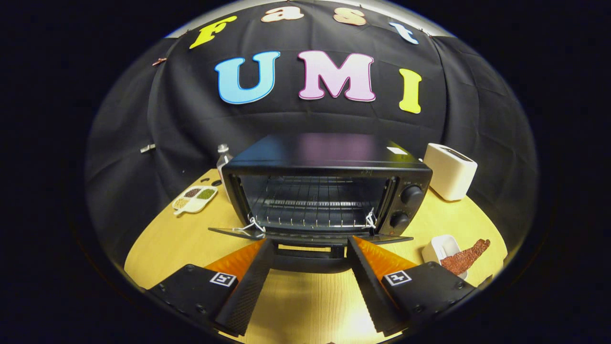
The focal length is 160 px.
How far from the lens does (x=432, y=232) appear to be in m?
0.240

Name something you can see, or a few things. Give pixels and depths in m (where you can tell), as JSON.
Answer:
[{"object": "small white dish", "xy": [441, 248]}, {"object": "white toaster", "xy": [451, 170]}, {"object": "clear bottle", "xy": [223, 160]}, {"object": "wire rack", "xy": [310, 208]}, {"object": "white divided tray", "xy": [194, 198], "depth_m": 0.384}, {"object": "wooden table", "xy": [157, 244]}]

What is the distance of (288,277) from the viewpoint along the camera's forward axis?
196 mm

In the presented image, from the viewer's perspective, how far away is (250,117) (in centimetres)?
66.7

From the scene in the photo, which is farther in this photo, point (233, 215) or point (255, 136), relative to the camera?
point (255, 136)

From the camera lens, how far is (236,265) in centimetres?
8.7

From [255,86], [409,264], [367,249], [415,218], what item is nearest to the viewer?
[409,264]

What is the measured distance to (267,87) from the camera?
60.1 centimetres

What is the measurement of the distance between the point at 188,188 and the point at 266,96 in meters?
0.569

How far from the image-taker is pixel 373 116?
2.216 ft

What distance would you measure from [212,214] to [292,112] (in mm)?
590

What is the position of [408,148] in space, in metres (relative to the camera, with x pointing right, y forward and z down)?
(0.564, 0.746, -0.195)

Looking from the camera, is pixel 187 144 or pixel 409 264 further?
pixel 187 144

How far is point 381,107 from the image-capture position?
0.650 m

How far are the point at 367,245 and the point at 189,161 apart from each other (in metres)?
0.916

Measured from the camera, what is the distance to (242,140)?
711 millimetres

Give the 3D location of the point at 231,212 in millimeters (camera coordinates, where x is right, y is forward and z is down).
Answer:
(-187, 340, 96)

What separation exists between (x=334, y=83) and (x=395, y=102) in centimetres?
33.3
